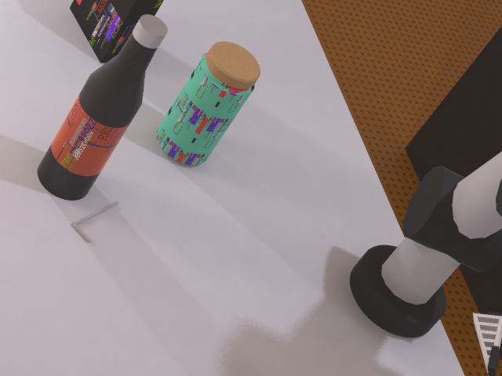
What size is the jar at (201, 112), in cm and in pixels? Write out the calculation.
Actual size ~ 15.1 cm
Opposite edges: (171, 158), (243, 49)
Size in pixels = sqrt((243 - 171)**2 + (158 - 49)**2) = 131 px
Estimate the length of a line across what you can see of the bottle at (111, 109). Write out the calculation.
Actual size ~ 5.9 cm
Opposite edges: (80, 91), (131, 121)
Size in pixels = sqrt((131 - 80)**2 + (121 - 91)**2) = 59 px
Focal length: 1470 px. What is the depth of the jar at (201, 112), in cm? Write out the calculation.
Distance = focal length * actual size / size in pixels = 1470 * 15.1 / 131 = 169.4 cm
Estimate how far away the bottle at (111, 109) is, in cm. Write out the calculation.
Distance = focal length * actual size / size in pixels = 1470 * 5.9 / 59 = 147.0 cm
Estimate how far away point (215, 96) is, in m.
1.60
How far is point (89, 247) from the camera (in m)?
1.52
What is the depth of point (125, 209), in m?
1.58
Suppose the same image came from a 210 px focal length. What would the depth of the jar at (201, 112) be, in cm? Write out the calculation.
Distance = focal length * actual size / size in pixels = 210 * 15.1 / 131 = 24.2 cm
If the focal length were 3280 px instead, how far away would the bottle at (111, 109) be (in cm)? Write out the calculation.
Distance = focal length * actual size / size in pixels = 3280 * 5.9 / 59 = 328.0 cm
